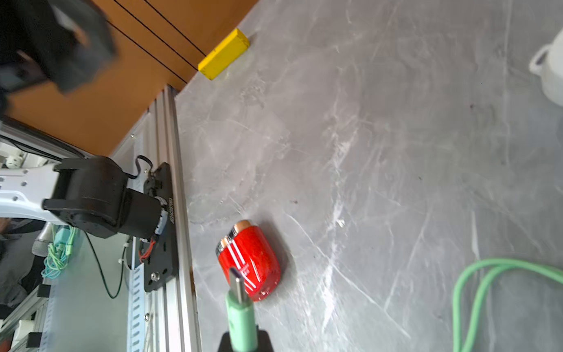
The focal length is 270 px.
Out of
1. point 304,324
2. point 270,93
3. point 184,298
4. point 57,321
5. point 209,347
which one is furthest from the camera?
point 57,321

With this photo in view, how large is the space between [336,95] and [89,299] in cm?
54.5

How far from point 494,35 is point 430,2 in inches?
2.81

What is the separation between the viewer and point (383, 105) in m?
0.269

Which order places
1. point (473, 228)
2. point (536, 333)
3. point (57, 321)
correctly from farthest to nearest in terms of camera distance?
point (57, 321) → point (473, 228) → point (536, 333)

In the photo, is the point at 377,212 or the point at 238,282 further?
the point at 377,212

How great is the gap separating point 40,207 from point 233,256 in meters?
0.242

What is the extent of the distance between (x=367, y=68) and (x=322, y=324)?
0.757 feet

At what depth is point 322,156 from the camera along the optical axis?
287 mm

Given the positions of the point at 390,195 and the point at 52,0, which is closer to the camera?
the point at 52,0

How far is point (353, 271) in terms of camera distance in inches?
9.03

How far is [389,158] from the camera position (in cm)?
24.8

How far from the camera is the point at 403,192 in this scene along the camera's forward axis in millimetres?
231

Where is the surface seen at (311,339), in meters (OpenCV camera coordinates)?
(0.024, 0.127, 0.227)

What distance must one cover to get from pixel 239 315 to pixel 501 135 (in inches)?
8.60

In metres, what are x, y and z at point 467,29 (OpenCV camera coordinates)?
(0.149, -0.110, 0.251)

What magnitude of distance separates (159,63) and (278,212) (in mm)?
434

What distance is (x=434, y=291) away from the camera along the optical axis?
0.196 meters

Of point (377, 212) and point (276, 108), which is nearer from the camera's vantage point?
point (377, 212)

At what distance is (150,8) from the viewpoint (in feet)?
1.560

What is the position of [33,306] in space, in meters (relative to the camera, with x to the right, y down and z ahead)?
(-0.638, 0.314, 0.612)

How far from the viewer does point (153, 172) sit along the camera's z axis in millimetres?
472

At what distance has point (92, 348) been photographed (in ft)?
1.343
